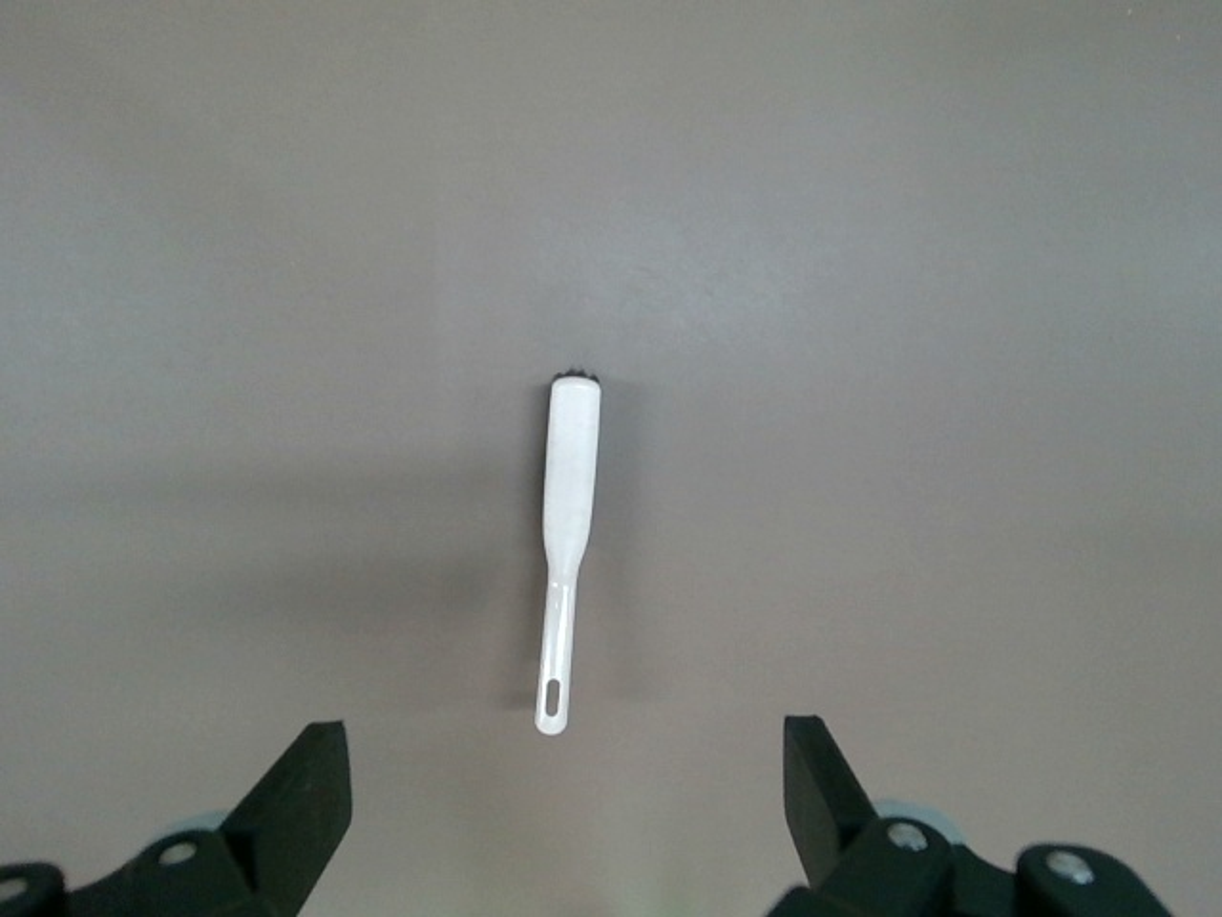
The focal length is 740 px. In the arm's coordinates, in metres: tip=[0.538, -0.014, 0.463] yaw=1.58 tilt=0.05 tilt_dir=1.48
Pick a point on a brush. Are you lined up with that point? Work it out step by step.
Brush: at (571, 480)
Going straight down, the gripper lands at: (571, 473)
Error right in the picture ≈ 0.000 m
Error up in the picture ≈ -0.005 m
Picture right, in the arm's axes = (cos(yaw), sin(yaw)) = (cos(1.58), sin(1.58)) = (-0.009, 1.000)
Picture up, in the arm's axes = (-sin(yaw), cos(yaw)) = (-1.000, -0.009)
Move = error right × picture right + error up × picture up = 0.000 × (-0.009, 1.000) + (-0.005) × (-1.000, -0.009) = (0.005, 0.000) m
Goal = tip + move = (0.538, -0.014) + (0.005, 0.000) = (0.543, -0.014) m
Length of the move = √(0.005² + 0.000²) = 0.005 m
Lined up (within 0.02 m)? 0.005 < 0.02, so yes
